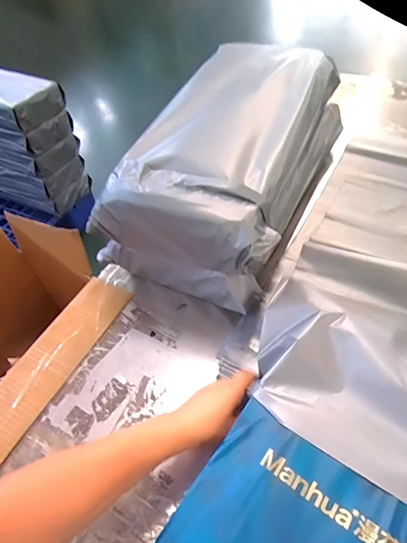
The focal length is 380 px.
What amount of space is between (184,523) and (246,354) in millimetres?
254

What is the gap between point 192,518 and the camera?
35.9cm

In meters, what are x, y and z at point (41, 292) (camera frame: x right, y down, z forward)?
(-0.385, 0.050, 0.896)

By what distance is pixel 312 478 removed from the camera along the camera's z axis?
37.4 centimetres

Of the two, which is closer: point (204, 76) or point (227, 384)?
point (227, 384)

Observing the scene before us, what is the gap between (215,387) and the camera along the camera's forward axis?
1.516 ft

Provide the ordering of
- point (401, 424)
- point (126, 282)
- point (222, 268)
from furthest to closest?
point (126, 282) > point (222, 268) > point (401, 424)

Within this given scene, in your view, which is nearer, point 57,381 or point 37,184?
point 57,381

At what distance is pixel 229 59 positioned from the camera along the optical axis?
818 millimetres

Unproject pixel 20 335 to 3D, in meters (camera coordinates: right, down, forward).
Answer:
(-0.434, 0.151, 0.895)

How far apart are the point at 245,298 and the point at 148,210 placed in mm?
195

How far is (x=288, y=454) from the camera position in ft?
1.274

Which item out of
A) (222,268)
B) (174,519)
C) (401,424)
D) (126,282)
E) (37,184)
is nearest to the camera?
(174,519)

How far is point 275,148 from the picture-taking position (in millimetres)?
574

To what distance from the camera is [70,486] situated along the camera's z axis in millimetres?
342

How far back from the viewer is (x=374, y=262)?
60.8cm

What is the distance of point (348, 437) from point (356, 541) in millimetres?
90

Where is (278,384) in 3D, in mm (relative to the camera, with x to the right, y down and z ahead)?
(87, 130, 437)

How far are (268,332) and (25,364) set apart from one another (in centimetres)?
37.9

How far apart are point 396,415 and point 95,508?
31.7cm

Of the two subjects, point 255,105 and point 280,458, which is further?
point 255,105

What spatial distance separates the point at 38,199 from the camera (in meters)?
1.677
